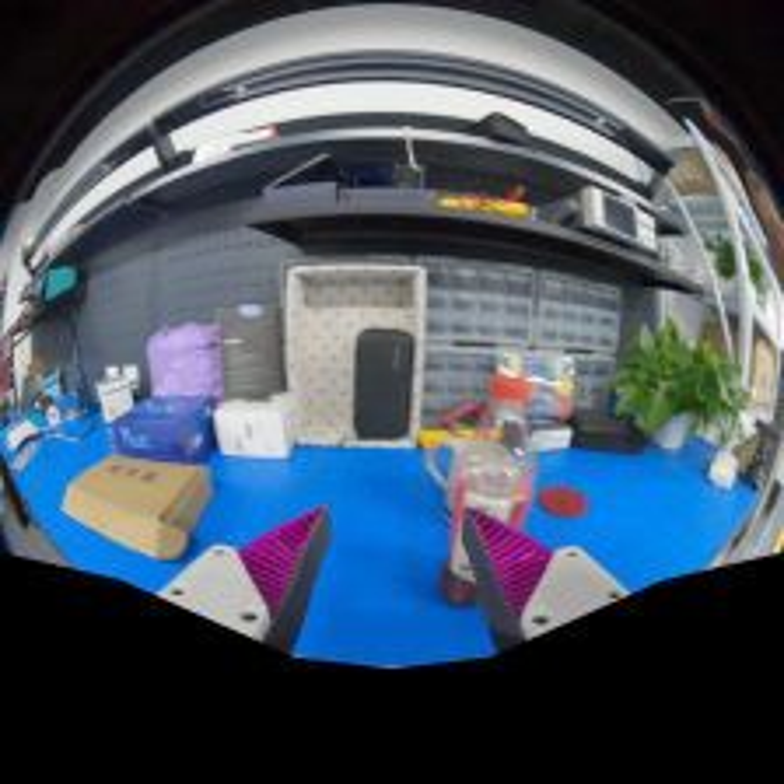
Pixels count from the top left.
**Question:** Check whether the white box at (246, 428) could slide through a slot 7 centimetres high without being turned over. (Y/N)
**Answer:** N

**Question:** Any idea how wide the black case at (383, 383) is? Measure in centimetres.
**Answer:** 10.4 centimetres

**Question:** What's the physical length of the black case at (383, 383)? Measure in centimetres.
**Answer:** 20.5 centimetres

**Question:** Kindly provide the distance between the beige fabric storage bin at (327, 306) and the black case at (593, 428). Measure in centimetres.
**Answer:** 61.5 centimetres

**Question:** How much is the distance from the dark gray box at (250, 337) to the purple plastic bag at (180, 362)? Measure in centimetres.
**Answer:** 18.5 centimetres

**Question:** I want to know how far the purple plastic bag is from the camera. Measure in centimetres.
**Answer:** 54.9 centimetres

